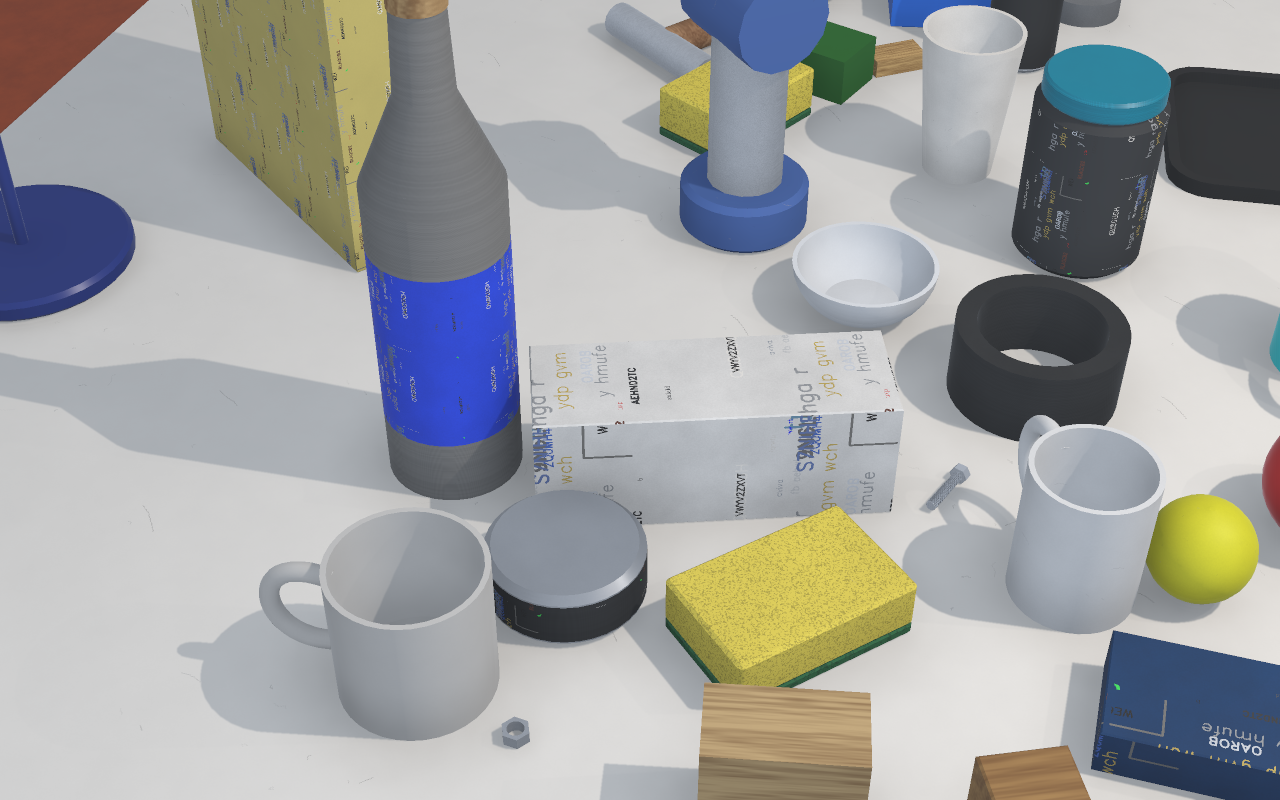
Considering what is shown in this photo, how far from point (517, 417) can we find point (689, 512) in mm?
110

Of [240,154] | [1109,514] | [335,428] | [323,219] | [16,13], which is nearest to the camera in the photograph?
[1109,514]

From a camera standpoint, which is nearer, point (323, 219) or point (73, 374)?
point (73, 374)

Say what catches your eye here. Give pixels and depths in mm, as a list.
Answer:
- ball [1202,549]: 886 mm

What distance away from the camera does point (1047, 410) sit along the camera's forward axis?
1.002 meters

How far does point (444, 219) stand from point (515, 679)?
9.10 inches

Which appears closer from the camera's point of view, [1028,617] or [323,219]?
[1028,617]

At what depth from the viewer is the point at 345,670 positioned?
83.9cm

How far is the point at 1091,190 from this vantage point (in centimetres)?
109.1

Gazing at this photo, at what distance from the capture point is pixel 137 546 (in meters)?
0.954

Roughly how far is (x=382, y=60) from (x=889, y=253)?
0.341 m

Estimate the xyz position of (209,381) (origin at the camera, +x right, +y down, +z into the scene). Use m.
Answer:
(-0.259, -0.011, 1.061)

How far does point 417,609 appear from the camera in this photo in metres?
0.906

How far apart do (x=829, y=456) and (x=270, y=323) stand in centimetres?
37.7

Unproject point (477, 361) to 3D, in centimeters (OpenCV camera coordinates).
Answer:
(-8.5, -2.0, 92.5)

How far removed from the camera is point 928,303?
1121 mm

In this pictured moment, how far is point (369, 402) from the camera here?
1046 millimetres

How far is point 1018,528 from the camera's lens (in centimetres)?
90.2
